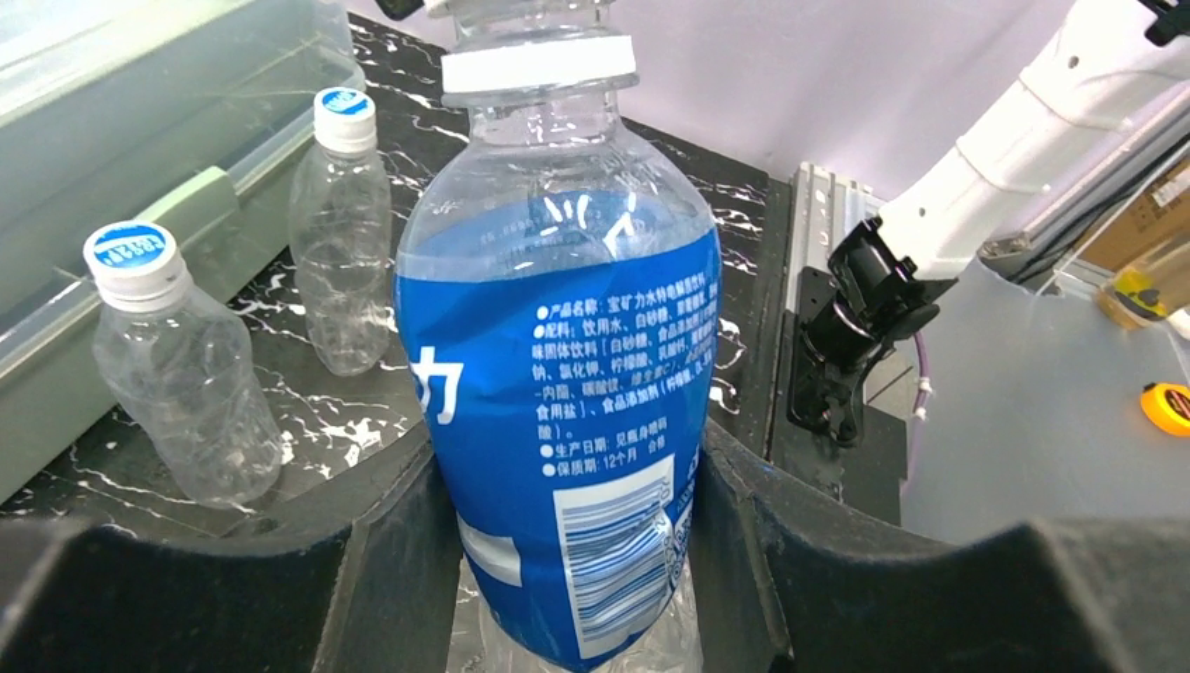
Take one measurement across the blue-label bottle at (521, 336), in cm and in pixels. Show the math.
Actual size: about 5.3 cm
Edge pixels: (400, 336), (716, 336)
Size in the image = 716 - 400 = 316 px
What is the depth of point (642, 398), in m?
0.094
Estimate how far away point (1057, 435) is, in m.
0.605
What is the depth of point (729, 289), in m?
0.613
